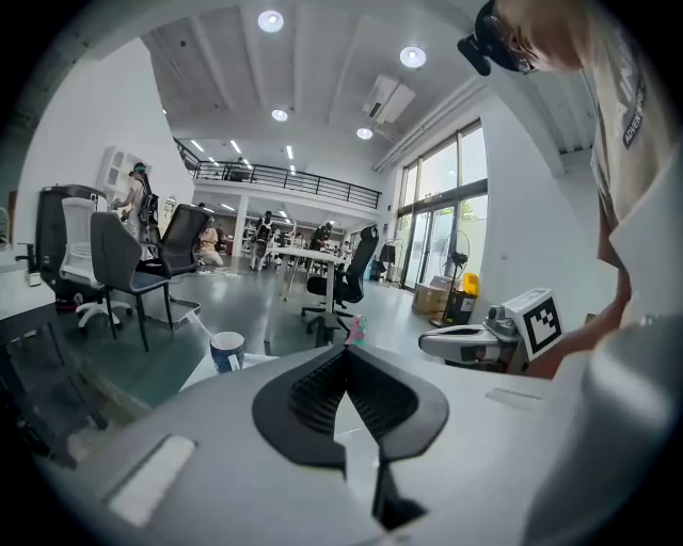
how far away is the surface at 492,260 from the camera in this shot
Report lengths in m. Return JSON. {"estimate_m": 1.936}
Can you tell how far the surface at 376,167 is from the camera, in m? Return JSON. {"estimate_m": 5.635}
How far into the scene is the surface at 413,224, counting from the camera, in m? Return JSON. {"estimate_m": 4.371}
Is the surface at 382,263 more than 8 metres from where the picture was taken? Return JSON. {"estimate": false}
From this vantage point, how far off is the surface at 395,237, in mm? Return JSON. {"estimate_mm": 5289}
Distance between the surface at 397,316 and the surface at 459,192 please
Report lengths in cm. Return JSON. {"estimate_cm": 290.8}
